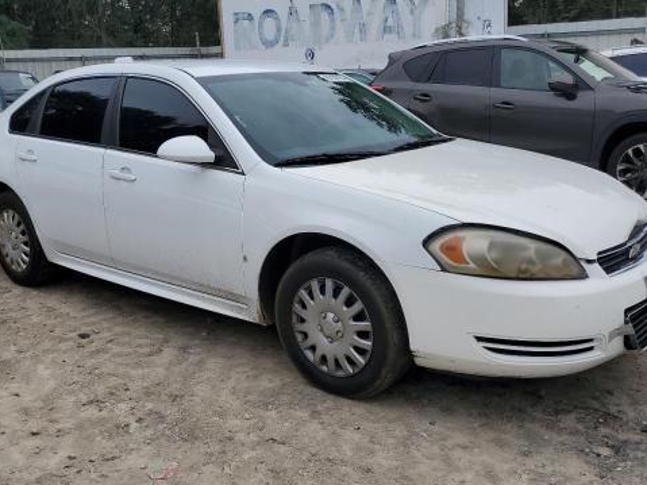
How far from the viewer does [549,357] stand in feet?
10.1

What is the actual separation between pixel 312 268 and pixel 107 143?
5.81ft

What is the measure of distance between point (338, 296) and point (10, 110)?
10.6 ft

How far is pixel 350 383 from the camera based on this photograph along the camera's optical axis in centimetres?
348

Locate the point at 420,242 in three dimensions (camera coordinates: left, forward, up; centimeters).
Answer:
(-40, 318, 0)

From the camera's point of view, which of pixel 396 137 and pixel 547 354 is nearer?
pixel 547 354

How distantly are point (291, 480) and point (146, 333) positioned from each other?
1.84 m

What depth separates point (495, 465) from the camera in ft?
9.93

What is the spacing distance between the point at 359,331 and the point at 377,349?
0.12 metres

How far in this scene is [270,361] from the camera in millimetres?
4046

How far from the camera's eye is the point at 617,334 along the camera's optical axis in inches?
124

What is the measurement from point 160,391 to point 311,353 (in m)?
0.78

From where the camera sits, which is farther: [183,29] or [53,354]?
[183,29]

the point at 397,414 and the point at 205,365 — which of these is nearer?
the point at 397,414

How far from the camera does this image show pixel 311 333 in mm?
3571

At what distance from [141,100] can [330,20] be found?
39.1 ft

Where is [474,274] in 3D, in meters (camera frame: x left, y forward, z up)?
(-0.61, 3.09, -0.13)

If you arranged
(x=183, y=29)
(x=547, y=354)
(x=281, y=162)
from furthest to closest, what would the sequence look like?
1. (x=183, y=29)
2. (x=281, y=162)
3. (x=547, y=354)

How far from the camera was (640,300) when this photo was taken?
3.26 meters

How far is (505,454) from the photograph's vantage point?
10.2 feet

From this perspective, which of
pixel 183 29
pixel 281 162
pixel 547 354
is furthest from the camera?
pixel 183 29

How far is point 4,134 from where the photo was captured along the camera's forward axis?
5341 millimetres

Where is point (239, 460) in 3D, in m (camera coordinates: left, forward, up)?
(0.34, 3.10, -0.88)
